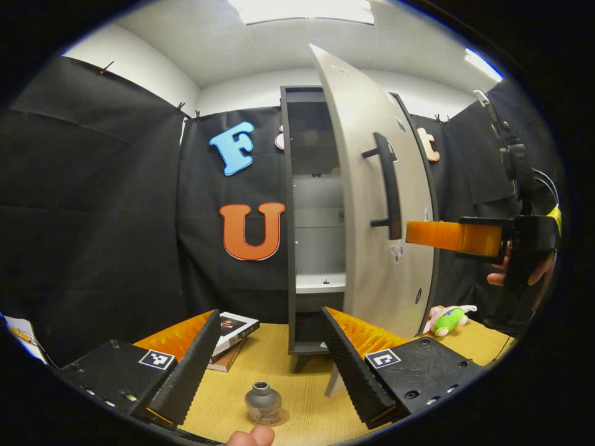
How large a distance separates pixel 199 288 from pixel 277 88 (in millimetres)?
1719

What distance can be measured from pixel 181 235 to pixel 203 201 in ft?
0.701

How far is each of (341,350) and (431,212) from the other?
17.04 inches

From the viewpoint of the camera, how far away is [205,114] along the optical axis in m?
1.028

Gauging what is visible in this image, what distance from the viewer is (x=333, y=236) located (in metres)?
0.678

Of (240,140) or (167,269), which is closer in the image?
(167,269)

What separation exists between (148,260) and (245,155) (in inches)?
29.35

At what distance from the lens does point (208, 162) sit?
0.919 m

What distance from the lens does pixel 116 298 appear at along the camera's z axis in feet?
1.589

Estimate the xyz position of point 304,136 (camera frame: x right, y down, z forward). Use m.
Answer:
(0.036, -0.391, 0.725)

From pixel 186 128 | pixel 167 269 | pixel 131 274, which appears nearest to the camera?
pixel 131 274

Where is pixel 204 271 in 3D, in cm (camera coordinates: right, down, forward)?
(-42.5, 25.9, 82.2)

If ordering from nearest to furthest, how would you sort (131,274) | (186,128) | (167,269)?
(131,274) < (167,269) < (186,128)

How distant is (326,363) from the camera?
0.465m

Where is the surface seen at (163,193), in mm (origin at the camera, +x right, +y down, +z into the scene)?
(-620, -160, 767)

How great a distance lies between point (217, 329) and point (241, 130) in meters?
1.110

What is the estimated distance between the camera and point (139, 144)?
61.9 cm

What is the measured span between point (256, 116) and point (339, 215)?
2.751 feet

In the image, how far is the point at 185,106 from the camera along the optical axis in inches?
47.78

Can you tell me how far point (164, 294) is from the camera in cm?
69.8

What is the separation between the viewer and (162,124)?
2.405 feet

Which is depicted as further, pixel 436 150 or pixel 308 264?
pixel 436 150

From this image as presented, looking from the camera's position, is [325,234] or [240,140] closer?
[325,234]
